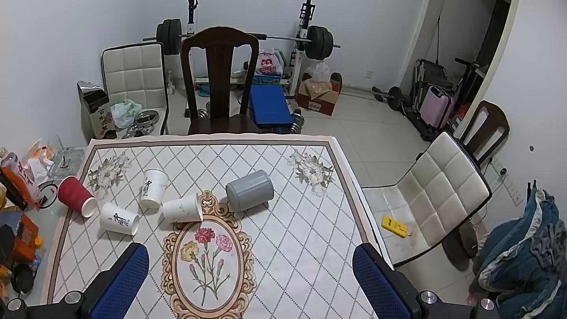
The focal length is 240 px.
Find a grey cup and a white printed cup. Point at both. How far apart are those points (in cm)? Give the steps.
Grey cup: pixel (247, 192), depth ~ 59.3 cm
White printed cup: pixel (187, 208), depth ~ 55.8 cm
Gap in the image plane ~ 14.5 cm
Depth gap = 59.3 - 55.8 = 3.5 cm
Distance = sqrt(gap in the image plane**2 + depth gap**2) = sqrt(14.5**2 + 3.5**2) = 14.9 cm
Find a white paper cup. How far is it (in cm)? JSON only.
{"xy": [117, 219], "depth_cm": 51.7}
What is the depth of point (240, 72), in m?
2.34
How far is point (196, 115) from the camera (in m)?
1.41
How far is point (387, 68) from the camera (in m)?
2.55
